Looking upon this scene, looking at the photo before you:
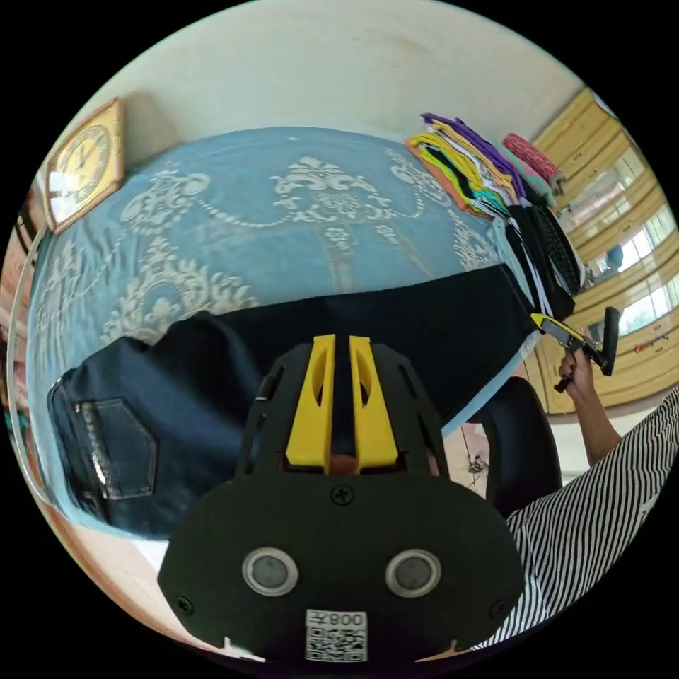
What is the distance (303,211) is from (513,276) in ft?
2.333

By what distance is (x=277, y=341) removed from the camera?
10.57 inches

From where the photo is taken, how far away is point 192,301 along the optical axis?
28.5 cm

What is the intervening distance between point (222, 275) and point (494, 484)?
32.52 inches

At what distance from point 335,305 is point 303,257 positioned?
0.125m

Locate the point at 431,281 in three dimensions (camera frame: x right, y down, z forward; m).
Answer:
(0.210, -0.151, 0.423)

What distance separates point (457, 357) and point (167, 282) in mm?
592

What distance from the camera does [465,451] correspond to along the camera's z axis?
1.054 m

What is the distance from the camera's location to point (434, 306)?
39.7 cm

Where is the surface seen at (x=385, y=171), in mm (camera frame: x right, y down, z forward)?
(155, -615, 529)

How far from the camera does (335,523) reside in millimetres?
41

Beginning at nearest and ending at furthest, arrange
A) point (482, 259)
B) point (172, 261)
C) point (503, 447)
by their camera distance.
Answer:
point (172, 261) → point (503, 447) → point (482, 259)

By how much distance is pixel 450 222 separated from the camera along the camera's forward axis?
0.540 metres

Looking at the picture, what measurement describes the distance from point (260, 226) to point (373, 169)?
1.566 feet

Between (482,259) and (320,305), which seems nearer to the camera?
(320,305)

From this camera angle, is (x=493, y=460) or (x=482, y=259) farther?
(x=482, y=259)

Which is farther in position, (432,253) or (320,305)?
(432,253)

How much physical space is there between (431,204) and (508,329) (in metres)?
0.482

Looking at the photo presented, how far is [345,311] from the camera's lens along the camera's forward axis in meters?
0.332

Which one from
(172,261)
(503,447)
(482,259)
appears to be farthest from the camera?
(482,259)

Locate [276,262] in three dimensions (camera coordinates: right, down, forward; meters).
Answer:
(-0.122, -0.158, 0.343)

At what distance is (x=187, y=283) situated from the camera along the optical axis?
0.947 feet

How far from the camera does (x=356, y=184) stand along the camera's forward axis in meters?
0.466
